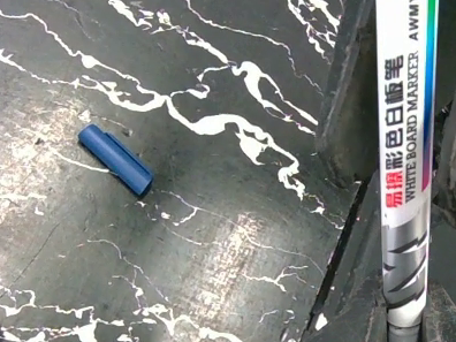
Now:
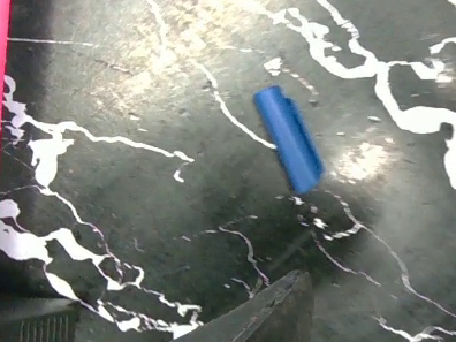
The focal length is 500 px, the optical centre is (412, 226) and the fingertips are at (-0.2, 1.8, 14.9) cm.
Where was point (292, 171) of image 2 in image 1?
[129, 182]
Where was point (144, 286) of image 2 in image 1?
[38, 304]
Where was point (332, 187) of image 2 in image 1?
[164, 187]
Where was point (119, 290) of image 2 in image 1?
[17, 314]
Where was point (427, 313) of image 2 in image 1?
[277, 258]
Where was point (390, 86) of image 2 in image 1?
[178, 109]
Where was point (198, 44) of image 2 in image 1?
[20, 114]
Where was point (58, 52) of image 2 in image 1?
out of view
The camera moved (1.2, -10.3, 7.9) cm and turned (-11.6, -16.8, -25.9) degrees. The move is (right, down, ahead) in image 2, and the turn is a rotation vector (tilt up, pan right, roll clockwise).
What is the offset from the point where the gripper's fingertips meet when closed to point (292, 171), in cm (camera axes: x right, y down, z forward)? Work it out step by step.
Same point in image 1: (129, 182)
Lens distortion: small
Without the rotation = (129, 182) rotated by (11.6, 16.8, 25.9) degrees = (350, 5)
Shift in y = 5 - 171 = -166 px
Pixels from centre = 5 - 226 = -221 px
Depth = (focal length × move down - pixels from centre × move ahead) / shift = (500 × (-10.3) - (-221) × 7.9) / (-166) = (-5150 - (-1745.9)) / (-166) = -3404.1 / (-166) = 20.5 cm
Right of the camera = (x - centre x) × depth / focal length = (292 - 412) × 20.5 / 500 = -4.9 cm
Down from the camera = (y - centre y) × depth / focal length = (171 - 226) × 20.5 / 500 = -2.3 cm
Offset = (right, down, depth) - fingertips = (-4.9, -2.3, 20.5) - (-0.2, 1.8, 14.9) = (-4.7, -4.1, 5.6) cm
If I closed now, would that point be between the fingertips? no
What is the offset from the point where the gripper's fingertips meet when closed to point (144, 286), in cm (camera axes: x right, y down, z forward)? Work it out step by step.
Same point in image 1: (38, 304)
Lens distortion: small
Without the rotation = (38, 304) rotated by (11.6, 16.8, 25.9) degrees = (246, 82)
Shift in y = 82 - 286 = -204 px
Pixels from centre = 82 - 226 = -144 px
Depth = (focal length × move down - pixels from centre × move ahead) / shift = (500 × (-10.3) - (-144) × 7.9) / (-204) = (-5150 - (-1137.6)) / (-204) = -4012.4 / (-204) = 19.7 cm
Right of the camera = (x - centre x) × depth / focal length = (144 - 412) × 19.7 / 500 = -10.6 cm
Down from the camera = (y - centre y) × depth / focal length = (286 - 226) × 19.7 / 500 = 2.4 cm
Offset = (right, down, depth) - fingertips = (-10.6, 2.4, 19.7) - (-0.2, 1.8, 14.9) = (-10.4, 0.6, 4.8) cm
If I closed now, would that point be between the fingertips? no
